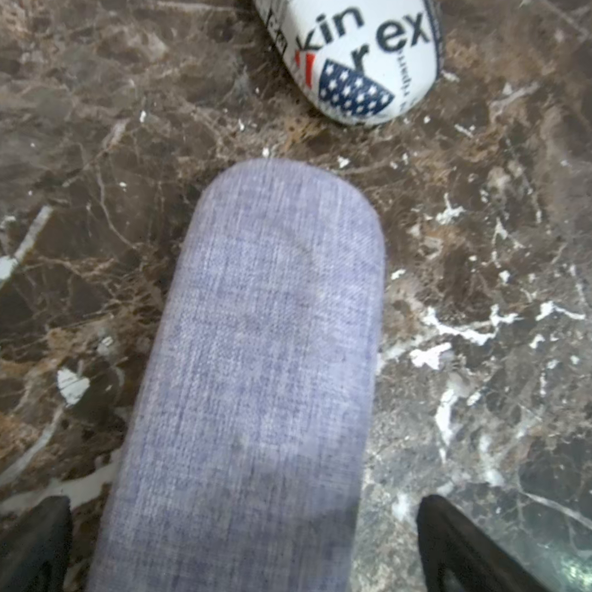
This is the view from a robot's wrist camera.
<question>how far left or right do the fingers have to go to be in line with the lavender fabric eyeglass case @ x=261, y=352
Give it in meters.</question>
<answer>Right by 0.005 m.</answer>
<question>In the end effector's frame, what's the up/down move from the current aim to the lavender fabric eyeglass case @ x=261, y=352? Give it in meters.</question>
<answer>Up by 0.038 m.</answer>
<question>If the gripper moves 0.027 m in the direction it points, is it still short of the lavender fabric eyeglass case @ x=261, y=352, or not? Answer yes or no.</question>
<answer>No.</answer>
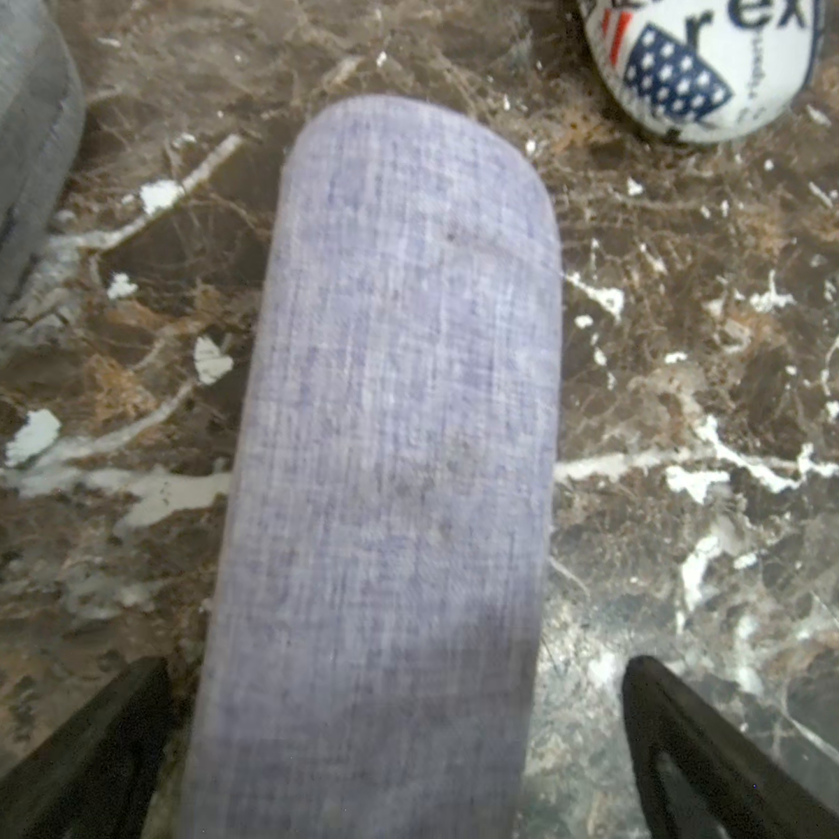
<question>In the end effector's frame, what's the up/down move from the current aim to the lilac fabric eyeglass case @ x=400, y=362? Give it in meters.</question>
<answer>Up by 0.059 m.</answer>
